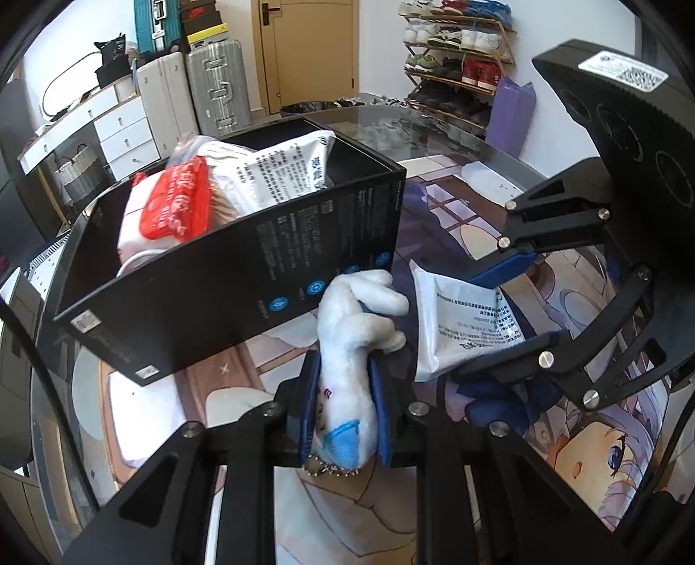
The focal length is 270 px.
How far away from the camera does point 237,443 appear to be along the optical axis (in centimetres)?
6.2

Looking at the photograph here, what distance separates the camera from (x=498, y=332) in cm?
13.2

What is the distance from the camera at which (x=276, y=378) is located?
0.423 ft

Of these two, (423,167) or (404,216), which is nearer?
(404,216)

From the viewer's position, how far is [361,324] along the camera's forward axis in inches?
4.22

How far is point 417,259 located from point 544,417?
13.5 centimetres

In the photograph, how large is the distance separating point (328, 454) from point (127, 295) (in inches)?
3.87

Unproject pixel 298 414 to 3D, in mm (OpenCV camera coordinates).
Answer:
(-15, 40, 78)

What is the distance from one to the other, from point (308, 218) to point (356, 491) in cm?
12.2

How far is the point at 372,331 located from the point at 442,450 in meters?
0.06

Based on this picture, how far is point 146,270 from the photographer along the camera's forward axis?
7.8cm

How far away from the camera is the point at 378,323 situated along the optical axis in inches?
4.40

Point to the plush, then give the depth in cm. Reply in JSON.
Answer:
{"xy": [348, 374], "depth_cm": 9.9}

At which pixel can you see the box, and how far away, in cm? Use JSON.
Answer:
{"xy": [243, 278], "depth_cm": 10.9}

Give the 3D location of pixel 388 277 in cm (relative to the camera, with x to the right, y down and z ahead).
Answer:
(2.1, -0.5, 13.0)

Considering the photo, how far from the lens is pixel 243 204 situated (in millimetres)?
124

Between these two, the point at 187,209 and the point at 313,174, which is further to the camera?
the point at 313,174

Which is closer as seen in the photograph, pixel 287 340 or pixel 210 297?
pixel 210 297

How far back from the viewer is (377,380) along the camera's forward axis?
3.78 inches
